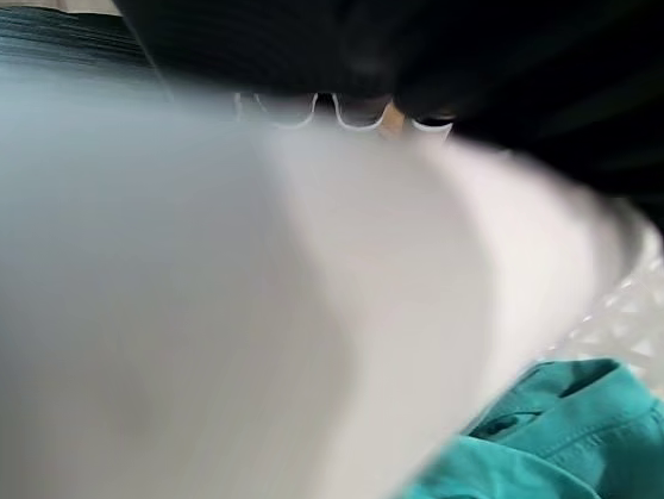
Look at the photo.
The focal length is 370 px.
> How far from the camera would you say pixel 160,155 is? Roughly is fine.
7 centimeters
> What depth does the camera see pixel 80,441 at? Roughly is fine.
9 centimeters
> please estimate depth for pixel 295,469
Roughly is fine.
6 centimeters
> If I drew a straight line from pixel 44,381 to pixel 205,123, how long would it be? Roughly is fine.
7 centimeters
> Along the viewing direction, how far away is pixel 44,381? Roughly is fine.
8 centimeters
> What's the camera's distance to pixel 205,123? Roughly is fine.
7 centimeters
> Pixel 492,294 and pixel 295,469: distance? Roughly is fine.
5 centimeters
> In this picture, how far from the camera is pixel 492,294? Roughly is fine.
8 centimeters
